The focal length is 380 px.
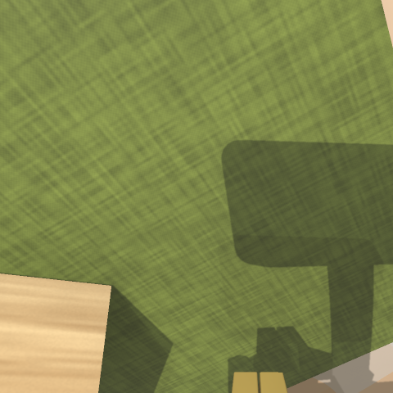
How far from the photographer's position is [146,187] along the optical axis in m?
0.111

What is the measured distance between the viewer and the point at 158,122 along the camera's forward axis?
10.1cm

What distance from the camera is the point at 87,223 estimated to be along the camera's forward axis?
0.382 ft

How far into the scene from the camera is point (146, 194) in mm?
113

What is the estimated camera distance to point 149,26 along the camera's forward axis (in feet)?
0.288

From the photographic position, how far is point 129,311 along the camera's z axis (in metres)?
0.139

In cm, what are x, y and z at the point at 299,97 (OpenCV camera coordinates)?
(2.8, -2.6, 10.0)

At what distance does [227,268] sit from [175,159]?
1.82 inches

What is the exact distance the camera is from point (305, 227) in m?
0.125

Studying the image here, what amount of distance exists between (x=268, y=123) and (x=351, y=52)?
0.027 metres

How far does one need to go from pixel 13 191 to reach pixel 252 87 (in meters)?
0.070

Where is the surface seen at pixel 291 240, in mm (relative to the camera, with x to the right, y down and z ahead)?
(33, 15, 128)

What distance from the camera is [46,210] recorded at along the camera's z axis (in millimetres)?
113

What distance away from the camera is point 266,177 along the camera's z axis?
0.370 ft

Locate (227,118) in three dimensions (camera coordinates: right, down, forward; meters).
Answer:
(0.009, -0.021, 0.101)

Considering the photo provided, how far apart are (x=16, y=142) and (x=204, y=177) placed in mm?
49
